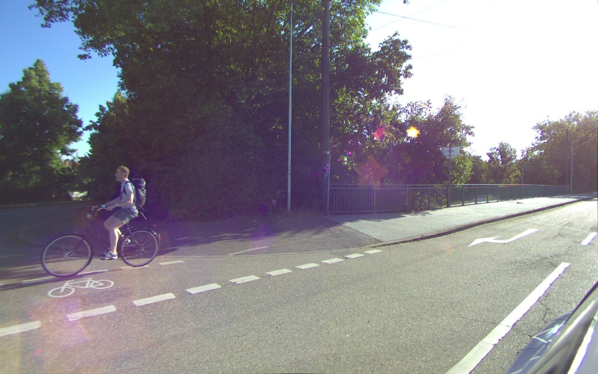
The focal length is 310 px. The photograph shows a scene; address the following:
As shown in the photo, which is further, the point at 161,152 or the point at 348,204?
the point at 348,204

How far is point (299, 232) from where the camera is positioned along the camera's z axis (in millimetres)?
9483

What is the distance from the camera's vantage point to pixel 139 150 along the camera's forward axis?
12.2m

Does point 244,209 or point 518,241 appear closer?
point 518,241

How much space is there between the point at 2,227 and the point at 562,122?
7471 cm

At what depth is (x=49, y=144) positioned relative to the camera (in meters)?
27.4

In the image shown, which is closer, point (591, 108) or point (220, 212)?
point (220, 212)

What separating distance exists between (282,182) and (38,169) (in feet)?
92.7

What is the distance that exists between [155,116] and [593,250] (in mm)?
14347

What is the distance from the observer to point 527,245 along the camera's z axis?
761 centimetres

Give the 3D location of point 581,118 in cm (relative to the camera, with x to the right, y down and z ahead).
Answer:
(5310, -1152, 5742)

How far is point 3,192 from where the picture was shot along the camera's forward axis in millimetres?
25236

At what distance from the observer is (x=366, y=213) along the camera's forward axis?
537 inches

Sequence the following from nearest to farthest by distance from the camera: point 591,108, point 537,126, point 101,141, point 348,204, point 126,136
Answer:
1. point 126,136
2. point 348,204
3. point 101,141
4. point 591,108
5. point 537,126

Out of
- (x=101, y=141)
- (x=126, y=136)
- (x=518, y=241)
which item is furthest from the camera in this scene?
(x=101, y=141)

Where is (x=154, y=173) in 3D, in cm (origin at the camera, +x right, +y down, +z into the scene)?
(-526, -37, 1153)

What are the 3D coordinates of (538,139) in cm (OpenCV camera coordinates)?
(4833, -845, 6151)

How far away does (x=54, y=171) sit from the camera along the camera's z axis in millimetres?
29583

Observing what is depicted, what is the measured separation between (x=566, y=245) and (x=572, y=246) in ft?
0.46

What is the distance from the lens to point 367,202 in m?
14.0

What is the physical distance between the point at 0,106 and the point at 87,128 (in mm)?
17612

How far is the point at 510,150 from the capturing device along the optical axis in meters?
77.8

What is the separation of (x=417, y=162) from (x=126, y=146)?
15619 millimetres
